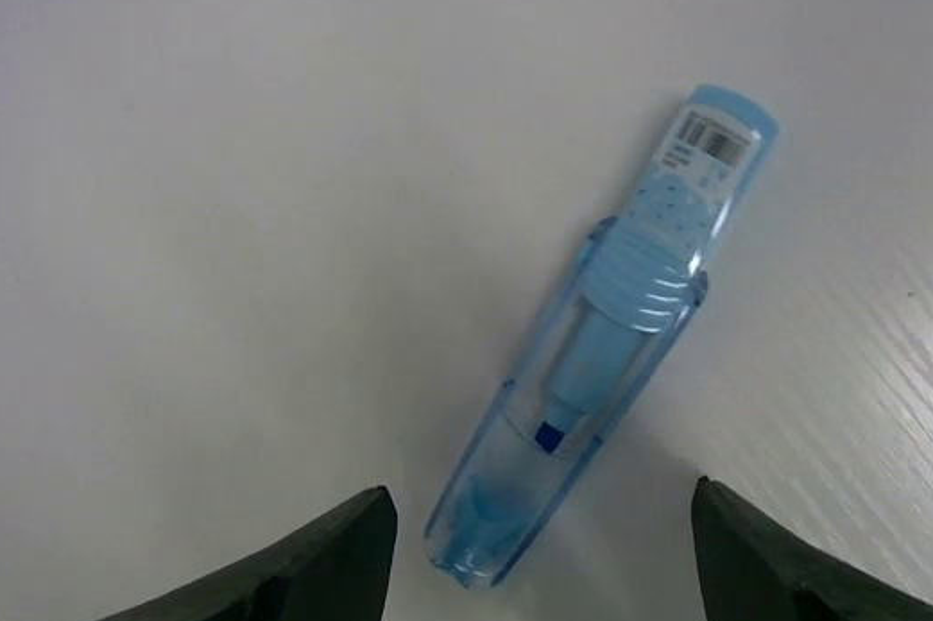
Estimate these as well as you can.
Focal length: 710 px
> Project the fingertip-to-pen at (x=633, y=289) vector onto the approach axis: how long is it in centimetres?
Moving straight along its axis, the tool tip reaches the level of the pen after 2.4 cm.
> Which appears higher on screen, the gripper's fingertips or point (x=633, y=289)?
Point (x=633, y=289) is higher in the image.
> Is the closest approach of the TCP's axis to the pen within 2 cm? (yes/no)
no
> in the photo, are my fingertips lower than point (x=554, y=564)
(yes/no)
No.
